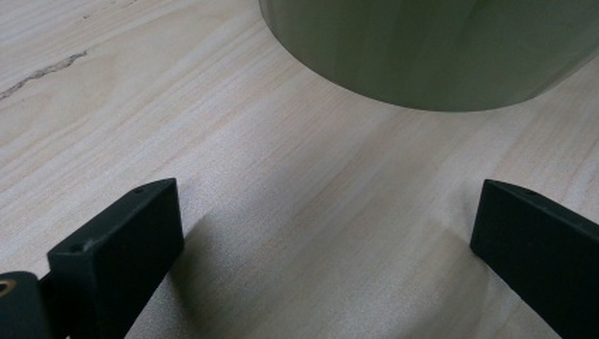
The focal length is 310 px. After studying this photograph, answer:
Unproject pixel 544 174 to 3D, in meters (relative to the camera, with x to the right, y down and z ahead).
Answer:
(0.088, 0.002, 0.109)

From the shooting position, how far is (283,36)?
0.131m

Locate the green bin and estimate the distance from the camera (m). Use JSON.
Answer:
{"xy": [430, 48], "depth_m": 0.093}

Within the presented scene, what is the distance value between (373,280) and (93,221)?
0.246 ft

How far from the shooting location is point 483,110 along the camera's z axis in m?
0.121

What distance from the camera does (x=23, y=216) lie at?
10.2 centimetres

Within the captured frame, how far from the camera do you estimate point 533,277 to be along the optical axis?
0.069 metres

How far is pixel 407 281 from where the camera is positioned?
0.093m

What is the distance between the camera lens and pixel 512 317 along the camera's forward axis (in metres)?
0.088

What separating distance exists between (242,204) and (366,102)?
0.063 metres

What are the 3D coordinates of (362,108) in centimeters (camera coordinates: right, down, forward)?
(2.5, -2.5, 12.2)

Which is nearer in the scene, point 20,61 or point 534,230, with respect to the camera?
point 534,230

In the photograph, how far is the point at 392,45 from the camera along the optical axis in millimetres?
97

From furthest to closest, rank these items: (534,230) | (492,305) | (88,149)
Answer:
1. (88,149)
2. (492,305)
3. (534,230)

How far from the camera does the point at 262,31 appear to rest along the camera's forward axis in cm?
14.1

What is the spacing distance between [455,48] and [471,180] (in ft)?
0.149

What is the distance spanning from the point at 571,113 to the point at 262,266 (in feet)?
0.437

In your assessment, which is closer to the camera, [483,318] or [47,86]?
[483,318]
